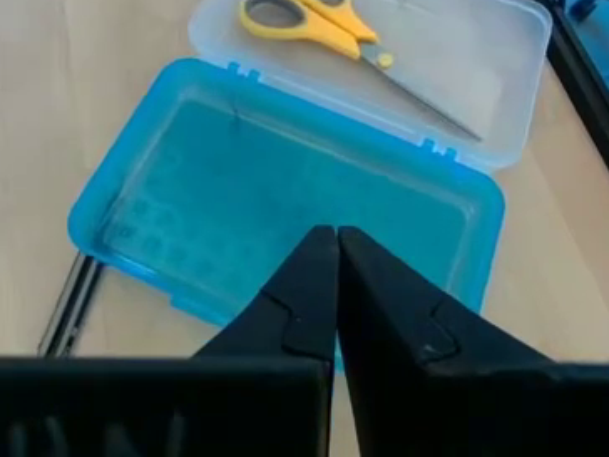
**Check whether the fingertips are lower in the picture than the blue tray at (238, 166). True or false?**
true

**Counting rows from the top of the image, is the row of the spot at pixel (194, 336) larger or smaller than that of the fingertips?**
larger

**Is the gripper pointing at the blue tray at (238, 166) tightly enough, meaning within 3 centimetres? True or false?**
false

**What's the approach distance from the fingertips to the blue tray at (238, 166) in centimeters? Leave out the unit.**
22.0

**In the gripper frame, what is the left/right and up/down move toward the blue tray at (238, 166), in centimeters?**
left 4.1 / down 6.3

